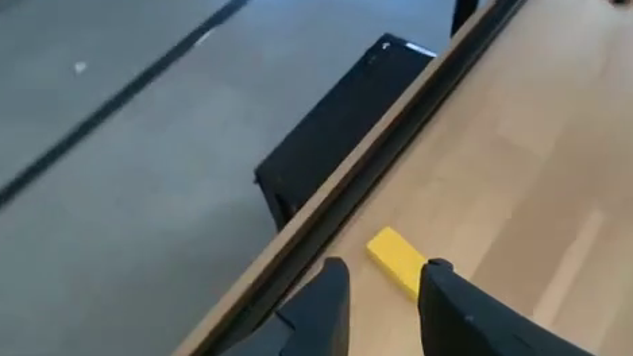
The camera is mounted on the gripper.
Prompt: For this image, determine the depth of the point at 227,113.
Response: Approximately 150 cm.

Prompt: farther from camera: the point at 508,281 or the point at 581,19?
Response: The point at 581,19.

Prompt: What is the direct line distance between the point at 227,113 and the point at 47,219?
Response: Approximately 63 cm.

